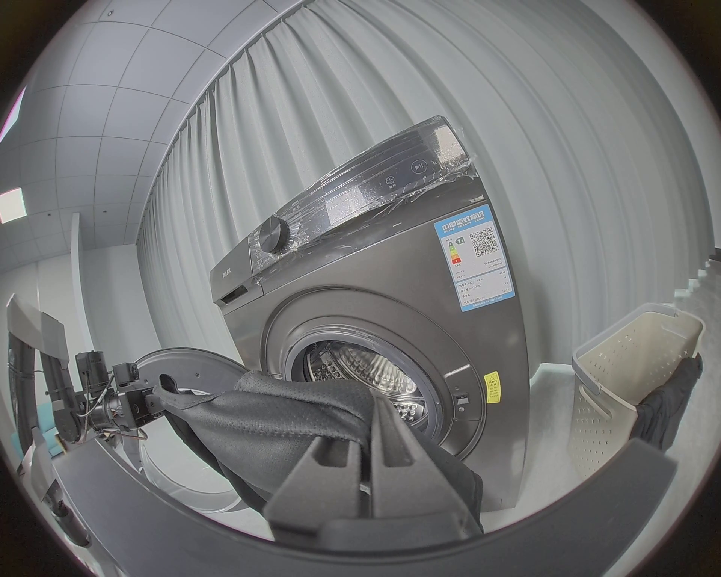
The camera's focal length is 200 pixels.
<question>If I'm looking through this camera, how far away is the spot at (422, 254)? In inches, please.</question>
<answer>8.8 in</answer>
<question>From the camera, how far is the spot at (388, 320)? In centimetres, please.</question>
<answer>27.0 cm</answer>
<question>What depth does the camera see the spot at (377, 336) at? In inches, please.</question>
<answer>11.1 in</answer>
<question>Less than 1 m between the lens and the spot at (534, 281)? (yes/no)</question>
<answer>Yes</answer>
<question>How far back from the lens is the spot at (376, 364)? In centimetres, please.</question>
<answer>64.7 cm</answer>
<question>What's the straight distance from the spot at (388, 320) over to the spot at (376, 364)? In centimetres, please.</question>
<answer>43.5 cm</answer>
